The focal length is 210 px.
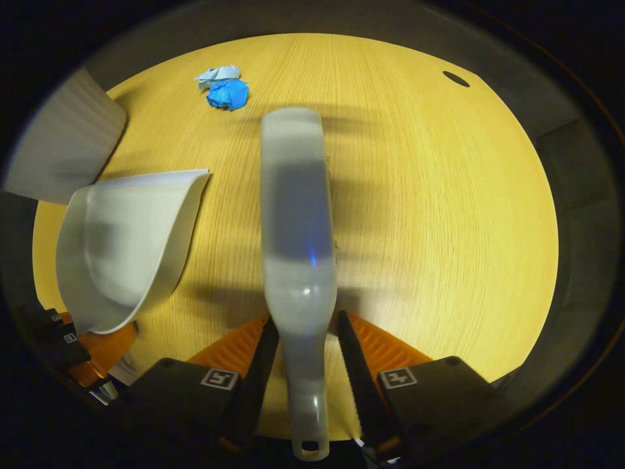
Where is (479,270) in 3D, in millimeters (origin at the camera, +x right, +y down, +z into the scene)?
(138, 31, 128)

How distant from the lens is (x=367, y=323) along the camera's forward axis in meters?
0.108

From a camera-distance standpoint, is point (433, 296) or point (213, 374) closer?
point (213, 374)

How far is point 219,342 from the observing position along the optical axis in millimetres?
86

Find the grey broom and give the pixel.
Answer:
(296, 215)

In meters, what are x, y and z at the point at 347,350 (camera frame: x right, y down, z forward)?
(0.018, 0.065, 0.088)

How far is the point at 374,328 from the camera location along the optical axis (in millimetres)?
102

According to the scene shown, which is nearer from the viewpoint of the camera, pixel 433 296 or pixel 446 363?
pixel 446 363

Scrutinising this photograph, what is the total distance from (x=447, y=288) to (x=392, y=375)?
10.1cm

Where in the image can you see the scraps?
[228,95]

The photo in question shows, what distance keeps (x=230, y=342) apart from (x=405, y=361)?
8.6 cm

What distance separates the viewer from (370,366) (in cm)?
7.0

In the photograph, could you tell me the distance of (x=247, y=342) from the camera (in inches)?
3.48

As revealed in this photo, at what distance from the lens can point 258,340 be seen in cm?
9.2

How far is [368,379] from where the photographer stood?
6.1 centimetres

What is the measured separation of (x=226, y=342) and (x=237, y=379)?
35 millimetres

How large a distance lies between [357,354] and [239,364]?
0.176 ft

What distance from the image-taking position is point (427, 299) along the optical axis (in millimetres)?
127
